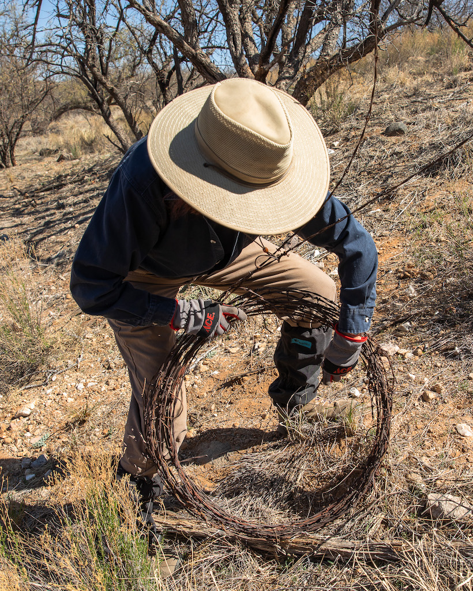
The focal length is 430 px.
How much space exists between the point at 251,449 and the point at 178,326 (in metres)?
1.13

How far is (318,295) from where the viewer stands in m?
2.06

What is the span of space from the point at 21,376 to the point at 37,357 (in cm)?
19

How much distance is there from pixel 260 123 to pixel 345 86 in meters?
6.51

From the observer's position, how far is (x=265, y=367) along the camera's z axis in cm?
304

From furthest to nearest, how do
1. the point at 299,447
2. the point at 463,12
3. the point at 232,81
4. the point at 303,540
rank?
the point at 463,12 → the point at 299,447 → the point at 303,540 → the point at 232,81

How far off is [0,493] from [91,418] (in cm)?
93

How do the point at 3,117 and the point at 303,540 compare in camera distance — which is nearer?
the point at 303,540

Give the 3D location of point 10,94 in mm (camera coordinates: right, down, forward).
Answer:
(-5776, -5136, 11078)

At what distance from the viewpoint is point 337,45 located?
4.83 meters

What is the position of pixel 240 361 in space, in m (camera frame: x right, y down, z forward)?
(0.03, 0.49, 3.21)

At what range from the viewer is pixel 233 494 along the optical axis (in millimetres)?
2281

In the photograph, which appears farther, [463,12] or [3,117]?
[3,117]

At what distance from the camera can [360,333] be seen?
1.83 metres

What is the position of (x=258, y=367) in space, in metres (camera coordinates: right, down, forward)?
(0.15, 0.51, 3.07)

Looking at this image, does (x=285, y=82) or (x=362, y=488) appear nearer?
(x=362, y=488)

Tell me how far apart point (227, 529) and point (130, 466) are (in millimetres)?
525

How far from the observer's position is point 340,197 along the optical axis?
4.32 meters

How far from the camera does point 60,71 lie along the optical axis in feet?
21.7

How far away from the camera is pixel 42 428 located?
303 centimetres

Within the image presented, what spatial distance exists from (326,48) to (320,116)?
1571mm

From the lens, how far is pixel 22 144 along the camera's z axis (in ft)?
47.7

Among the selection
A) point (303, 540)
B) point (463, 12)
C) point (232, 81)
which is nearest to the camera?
point (232, 81)
